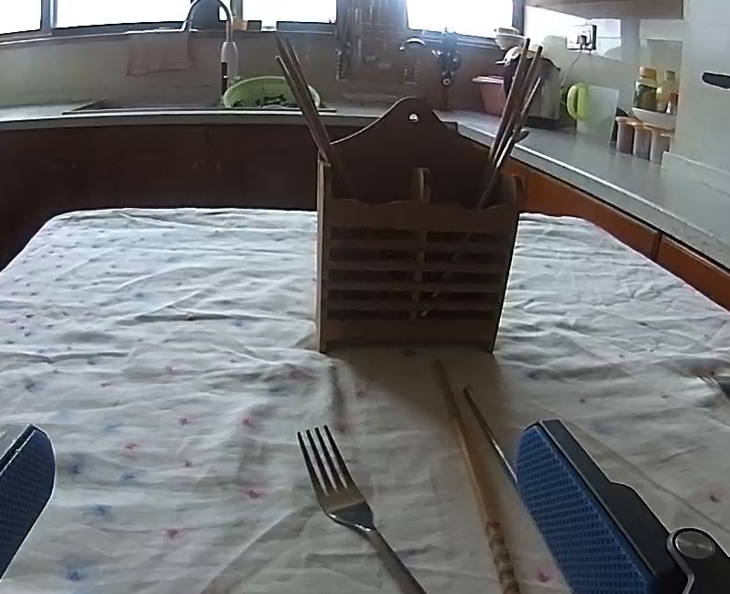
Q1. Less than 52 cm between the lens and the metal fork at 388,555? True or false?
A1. True

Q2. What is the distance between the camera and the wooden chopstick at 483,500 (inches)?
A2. Approx. 11.2 in

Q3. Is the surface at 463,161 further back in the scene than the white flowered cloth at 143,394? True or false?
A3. True

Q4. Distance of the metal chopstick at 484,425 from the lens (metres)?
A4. Approx. 0.350 m

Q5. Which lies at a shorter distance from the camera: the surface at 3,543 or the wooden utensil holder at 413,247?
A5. The surface at 3,543

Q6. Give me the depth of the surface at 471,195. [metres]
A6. Approx. 0.444 m

